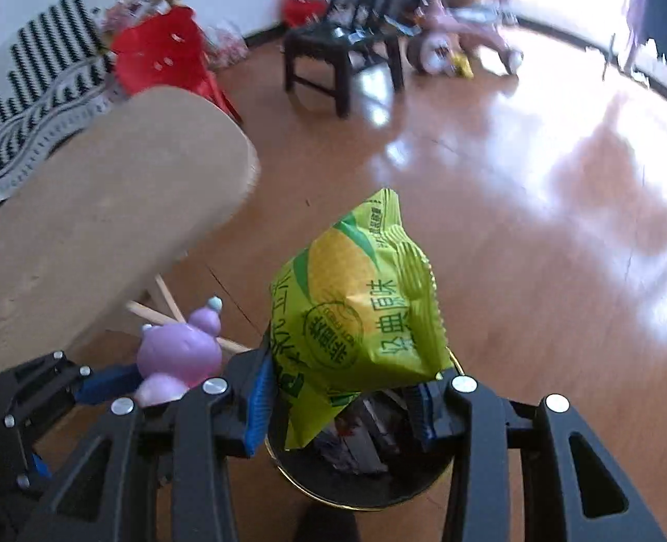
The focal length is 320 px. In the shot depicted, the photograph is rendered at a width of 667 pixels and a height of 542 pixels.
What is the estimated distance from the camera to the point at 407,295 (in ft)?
0.286

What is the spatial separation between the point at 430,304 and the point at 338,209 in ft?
2.522

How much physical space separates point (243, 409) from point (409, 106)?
1245 mm

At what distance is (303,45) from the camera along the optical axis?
1003 mm

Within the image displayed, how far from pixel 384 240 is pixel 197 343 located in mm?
108

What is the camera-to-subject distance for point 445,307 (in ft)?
2.128

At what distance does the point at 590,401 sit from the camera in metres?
0.469

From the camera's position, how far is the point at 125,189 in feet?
1.006

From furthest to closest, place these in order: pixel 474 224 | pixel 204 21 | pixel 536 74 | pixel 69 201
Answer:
pixel 204 21 > pixel 536 74 > pixel 474 224 > pixel 69 201

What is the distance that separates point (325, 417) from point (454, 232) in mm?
729

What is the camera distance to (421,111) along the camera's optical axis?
1056mm

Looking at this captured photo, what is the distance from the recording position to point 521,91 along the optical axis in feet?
3.663

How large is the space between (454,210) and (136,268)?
74.9 cm

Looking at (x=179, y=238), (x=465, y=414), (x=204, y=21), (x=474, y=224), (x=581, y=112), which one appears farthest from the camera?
(x=204, y=21)

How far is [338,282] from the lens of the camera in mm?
93

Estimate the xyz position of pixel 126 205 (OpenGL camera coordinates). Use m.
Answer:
(-0.226, 0.067, -0.289)

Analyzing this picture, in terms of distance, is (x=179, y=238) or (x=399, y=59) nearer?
(x=179, y=238)

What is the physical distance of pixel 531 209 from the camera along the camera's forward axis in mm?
754

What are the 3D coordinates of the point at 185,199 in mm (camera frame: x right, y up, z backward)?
(-141, 66, -276)

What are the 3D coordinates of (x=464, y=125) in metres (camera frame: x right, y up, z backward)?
(0.468, 0.513, -0.987)

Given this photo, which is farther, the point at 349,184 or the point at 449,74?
the point at 449,74

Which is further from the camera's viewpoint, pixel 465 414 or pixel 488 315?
pixel 488 315

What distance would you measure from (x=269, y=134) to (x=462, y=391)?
1.166 m
